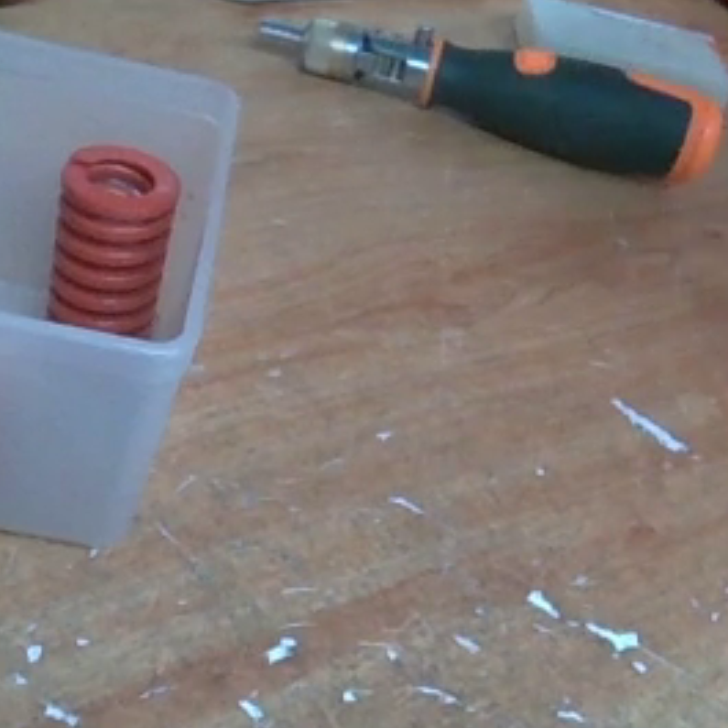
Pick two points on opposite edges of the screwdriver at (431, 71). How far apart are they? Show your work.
Physical size ~ 18.7 cm
Endpoints: (259, 26), (718, 148)
Size in the image = sqrt((718 - 259)**2 + (148 - 26)**2) = 475 px
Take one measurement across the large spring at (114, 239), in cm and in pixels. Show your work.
Physical size ~ 2.7 cm
Endpoints: (59, 228), (165, 249)
Size in the image = sqrt((165 - 59)**2 + (249 - 228)**2) = 108 px
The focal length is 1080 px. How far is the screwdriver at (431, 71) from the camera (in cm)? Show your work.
Distance = focal length * physical size / size in the image = 1080 * 18.7 / 475 = 42.5 cm
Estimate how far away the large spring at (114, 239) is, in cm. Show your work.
Distance = focal length * physical size / size in the image = 1080 * 2.7 / 108 = 27.0 cm
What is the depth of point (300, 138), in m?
0.404
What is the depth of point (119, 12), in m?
0.437
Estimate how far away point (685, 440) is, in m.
0.336
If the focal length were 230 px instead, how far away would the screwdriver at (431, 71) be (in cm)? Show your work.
Distance = focal length * physical size / size in the image = 230 * 18.7 / 475 = 9.1 cm
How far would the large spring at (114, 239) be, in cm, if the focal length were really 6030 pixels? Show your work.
Distance = focal length * physical size / size in the image = 6030 * 2.7 / 108 = 150.8 cm
